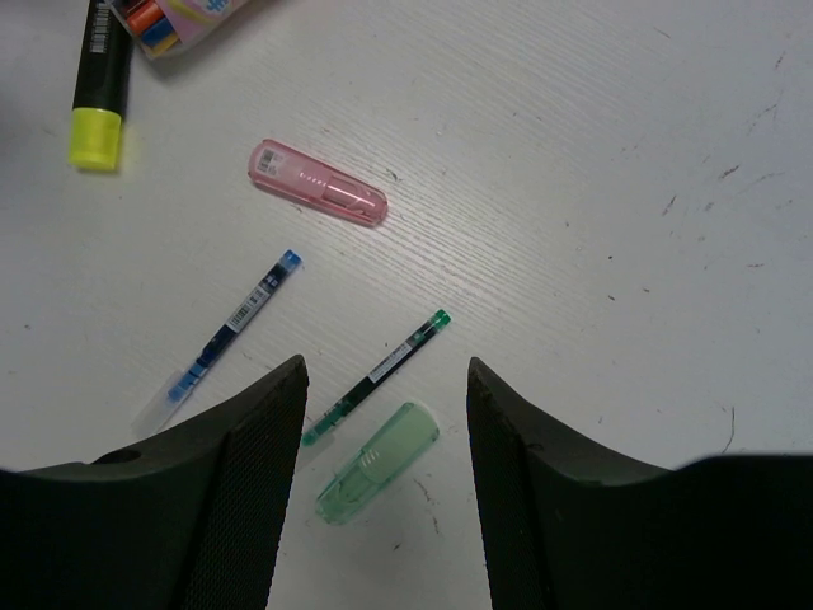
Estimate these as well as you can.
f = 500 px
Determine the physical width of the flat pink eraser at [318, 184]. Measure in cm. approximately 2.6cm
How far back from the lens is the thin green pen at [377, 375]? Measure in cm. approximately 29.0cm
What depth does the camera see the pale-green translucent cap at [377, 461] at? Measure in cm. approximately 28.2cm
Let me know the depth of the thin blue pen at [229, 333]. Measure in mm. approximately 291mm
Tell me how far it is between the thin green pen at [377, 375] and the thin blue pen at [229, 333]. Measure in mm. approximately 91mm
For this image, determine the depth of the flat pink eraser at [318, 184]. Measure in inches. approximately 11.5in
